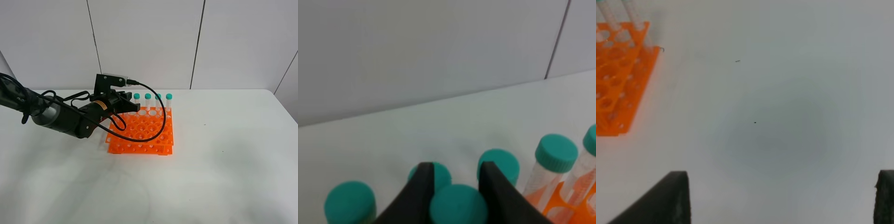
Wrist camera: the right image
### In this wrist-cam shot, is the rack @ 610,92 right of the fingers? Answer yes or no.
No.

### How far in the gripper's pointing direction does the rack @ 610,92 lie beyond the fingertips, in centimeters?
31.7 cm.

